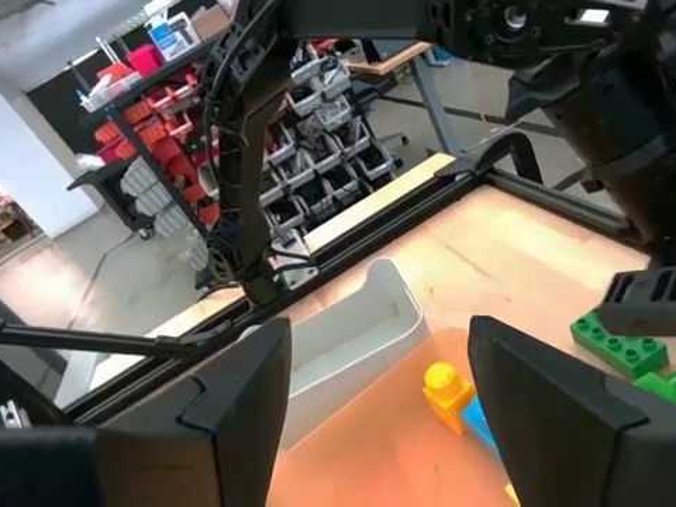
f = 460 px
**Question:** How far is the surface at <216, 226> from me, looking through this camera, in cm?
**Answer:** 58.7

**Question:** how far past the surface at <558, 55> is the surface at <273, 158>, depth-wise
Use cm.
**Answer:** 188.5

**Question:** Of the two, the surface at <323, 144> and the surface at <617, 202>, which one is farther back?
**Answer:** surface at <323, 144>

**Question:** If I'm looking through this camera, how far away is the surface at <57, 355>, in cm?
**Answer:** 104.4

**Question:** Please report the distance between the lens and the surface at <262, 220>. Use cm.
**Answer:** 59.9

**Question:** How much is the distance from the surface at <262, 220> to the surface at <273, 158>, in cm?
**Answer:** 160.5

